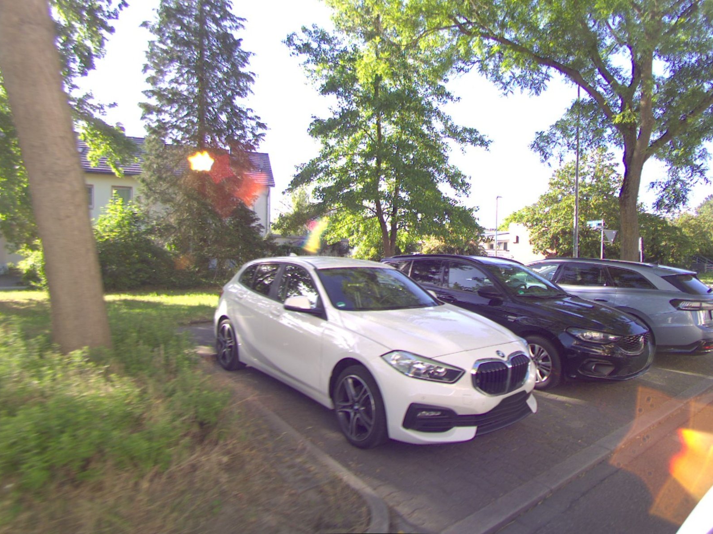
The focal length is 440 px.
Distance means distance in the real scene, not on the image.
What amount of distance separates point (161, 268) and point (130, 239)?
1507 millimetres

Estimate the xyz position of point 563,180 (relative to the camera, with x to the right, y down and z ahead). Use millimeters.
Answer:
(16894, -6804, 35277)

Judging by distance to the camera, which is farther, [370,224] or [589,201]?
[589,201]

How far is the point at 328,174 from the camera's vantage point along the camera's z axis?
1857cm

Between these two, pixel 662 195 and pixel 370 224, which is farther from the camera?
pixel 370 224

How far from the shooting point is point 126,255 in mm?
16544

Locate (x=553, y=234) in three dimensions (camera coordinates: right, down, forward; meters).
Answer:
(16.27, -2.59, 35.79)

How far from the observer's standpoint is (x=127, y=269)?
16.4m

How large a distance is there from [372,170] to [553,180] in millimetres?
24347

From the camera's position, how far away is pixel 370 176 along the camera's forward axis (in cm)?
1724

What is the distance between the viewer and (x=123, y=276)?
1652 centimetres

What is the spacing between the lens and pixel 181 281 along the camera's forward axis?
55.2 feet

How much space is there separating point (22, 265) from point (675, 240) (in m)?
42.5

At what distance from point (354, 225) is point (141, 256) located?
9.00 m

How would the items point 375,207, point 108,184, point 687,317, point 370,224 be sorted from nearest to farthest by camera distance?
point 687,317, point 375,207, point 370,224, point 108,184

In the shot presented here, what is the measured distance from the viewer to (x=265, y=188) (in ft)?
104

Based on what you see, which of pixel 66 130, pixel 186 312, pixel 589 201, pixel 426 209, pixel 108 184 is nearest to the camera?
pixel 66 130

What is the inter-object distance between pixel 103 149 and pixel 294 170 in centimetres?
751

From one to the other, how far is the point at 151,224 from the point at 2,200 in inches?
331

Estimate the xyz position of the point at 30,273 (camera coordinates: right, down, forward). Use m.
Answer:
(-12.43, 0.21, 17.53)

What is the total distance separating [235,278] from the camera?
236 inches

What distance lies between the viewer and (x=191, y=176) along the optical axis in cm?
1912

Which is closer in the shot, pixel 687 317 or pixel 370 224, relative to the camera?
pixel 687 317
